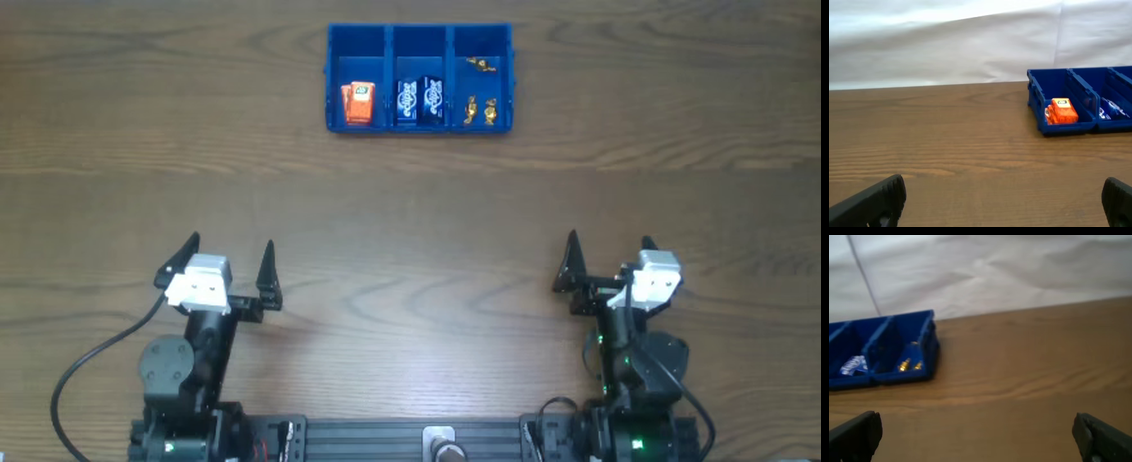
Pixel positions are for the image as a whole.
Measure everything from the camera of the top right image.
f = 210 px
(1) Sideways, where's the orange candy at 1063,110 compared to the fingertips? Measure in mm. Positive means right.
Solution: 103
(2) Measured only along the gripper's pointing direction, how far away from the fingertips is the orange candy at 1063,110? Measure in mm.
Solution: 285
